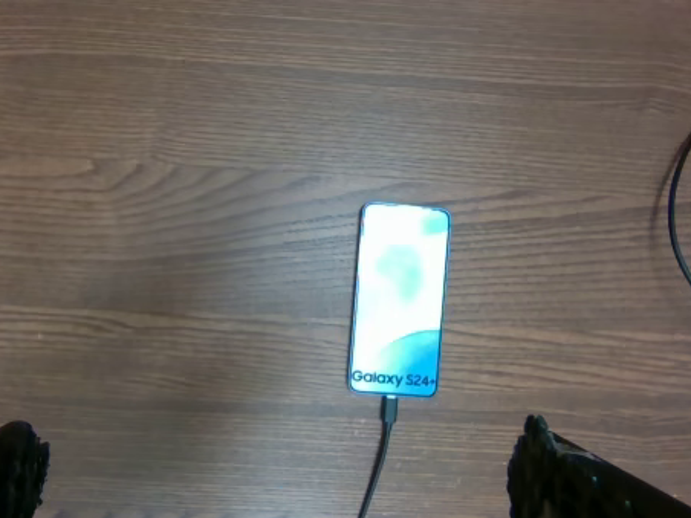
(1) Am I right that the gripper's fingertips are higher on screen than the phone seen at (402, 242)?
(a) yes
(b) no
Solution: (b) no
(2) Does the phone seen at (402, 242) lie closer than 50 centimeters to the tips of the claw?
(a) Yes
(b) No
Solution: (a) Yes
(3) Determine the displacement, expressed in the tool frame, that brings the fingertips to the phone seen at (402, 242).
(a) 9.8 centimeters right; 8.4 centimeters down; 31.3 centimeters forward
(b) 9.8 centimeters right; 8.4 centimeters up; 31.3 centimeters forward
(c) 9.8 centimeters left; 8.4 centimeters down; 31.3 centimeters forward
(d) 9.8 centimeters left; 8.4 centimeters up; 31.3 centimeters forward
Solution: (a) 9.8 centimeters right; 8.4 centimeters down; 31.3 centimeters forward
